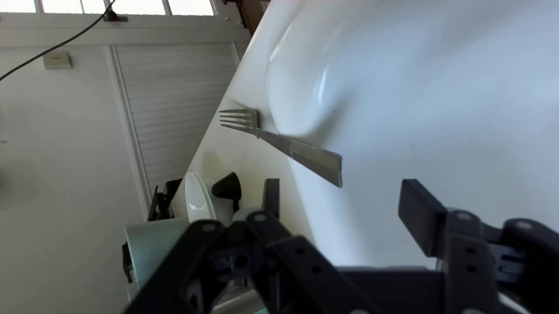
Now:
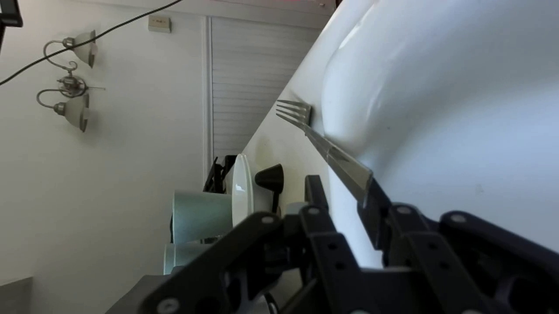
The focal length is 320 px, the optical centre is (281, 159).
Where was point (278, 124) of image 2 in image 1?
[224, 133]
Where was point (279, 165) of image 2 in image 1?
[233, 174]
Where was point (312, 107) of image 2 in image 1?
[257, 111]
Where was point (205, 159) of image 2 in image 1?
[141, 192]
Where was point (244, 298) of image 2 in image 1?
on the gripper
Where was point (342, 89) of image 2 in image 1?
[287, 86]
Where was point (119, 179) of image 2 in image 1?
[45, 236]
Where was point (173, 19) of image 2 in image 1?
[72, 53]
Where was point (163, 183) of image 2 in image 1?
[99, 229]
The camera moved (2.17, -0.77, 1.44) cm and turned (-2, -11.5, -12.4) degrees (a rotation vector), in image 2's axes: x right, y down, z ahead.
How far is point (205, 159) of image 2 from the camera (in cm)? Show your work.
In image 1: (141, 192)
Lens distortion: small
With the camera's turn undone = (141, 192) rotated by (2, 11.5, 12.4) degrees = (210, 157)
Disparity in x = 210 - 205 = 5 px, too small to triangulate
Estimated depth ≈ 184.2 cm
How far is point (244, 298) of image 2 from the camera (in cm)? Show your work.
In image 1: it moves with the camera, so can't triangulate
Estimated depth ≈ 10.4 cm
